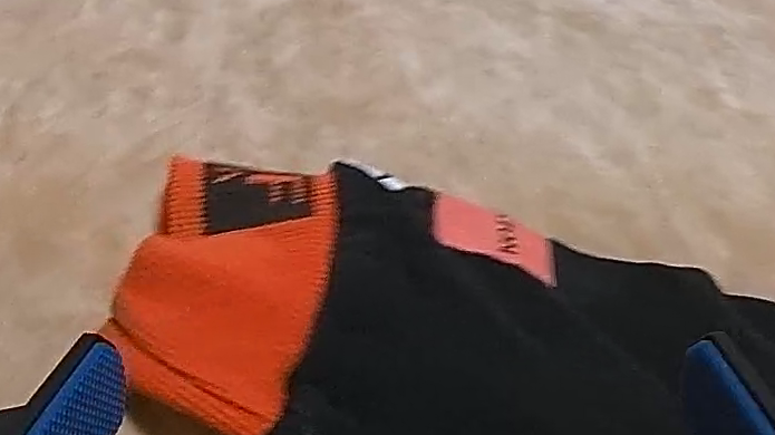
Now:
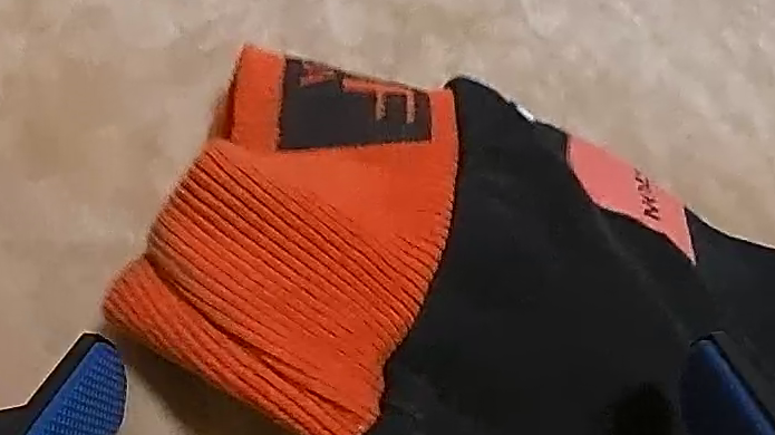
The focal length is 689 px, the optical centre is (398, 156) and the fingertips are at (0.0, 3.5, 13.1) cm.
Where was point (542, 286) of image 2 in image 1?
[402, 316]
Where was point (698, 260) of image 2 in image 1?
[558, 282]
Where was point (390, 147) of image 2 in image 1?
[282, 225]
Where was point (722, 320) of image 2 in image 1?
[578, 330]
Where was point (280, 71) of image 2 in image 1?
[201, 174]
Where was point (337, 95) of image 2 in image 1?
[242, 188]
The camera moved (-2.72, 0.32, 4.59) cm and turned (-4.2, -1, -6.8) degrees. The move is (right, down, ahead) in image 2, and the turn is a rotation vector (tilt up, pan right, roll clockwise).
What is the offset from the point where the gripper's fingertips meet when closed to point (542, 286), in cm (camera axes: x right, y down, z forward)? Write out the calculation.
Match in image 1: (402, 316)
Lens distortion: small
Without the rotation = (402, 316) rotated by (4.2, 1, 6.8) degrees = (398, 264)
Parallax in x = 398 − 542 = -144 px
Pixels from centre = 398 − 398 = 0 px
Depth = (focal length × move right − pixels from centre × move ahead) ÷ parallax = (689 × (-2.72) − 0 × 4.59) ÷ (-144) = (-1874.08 − 0) ÷ (-144) = -1874.08 ÷ (-144) = 13.0 cm
Right of the camera = (x − centre x) × depth ÷ focal length = (542 − 398) × 13.0 ÷ 689 = 2.7 cm
Down from the camera = (y − centre y) × depth ÷ focal length = (286 − 156) × 13.0 ÷ 689 = 2.5 cm
Offset = (right, down, depth) − fingertips = (2.7, 2.5, 13.0) − (0.0, 3.5, 13.1) = (2.7, -1.0, -0.1) cm
Between the fingers? maybe
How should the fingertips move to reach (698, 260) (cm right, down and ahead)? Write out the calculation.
Match in image 1: (558, 282)
Lens distortion: too large to triangulate
Estimated depth ≈ 16.2 cm
Right of the camera ≈ 7.6 cm
Down from the camera ≈ 2.6 cm
Offset = (right, down, depth) − fingertips = (7.6, 2.6, 16.2) − (0.0, 3.5, 13.1) = (7.6, -0.9, 3.1) cm
Between the fingers? no
